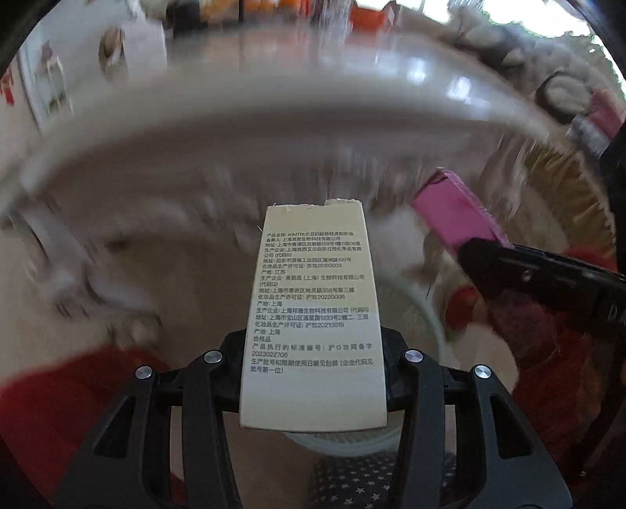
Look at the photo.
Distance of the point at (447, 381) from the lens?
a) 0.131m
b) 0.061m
b) 0.061m
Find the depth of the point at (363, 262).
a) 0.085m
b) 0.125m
a) 0.085m
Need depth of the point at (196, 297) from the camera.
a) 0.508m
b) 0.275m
a) 0.508m
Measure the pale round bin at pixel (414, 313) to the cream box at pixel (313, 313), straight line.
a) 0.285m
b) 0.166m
a) 0.285m
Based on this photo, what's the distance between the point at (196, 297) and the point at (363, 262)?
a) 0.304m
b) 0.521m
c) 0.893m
b) 0.521m
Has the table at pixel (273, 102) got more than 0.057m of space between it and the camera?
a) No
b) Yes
b) Yes
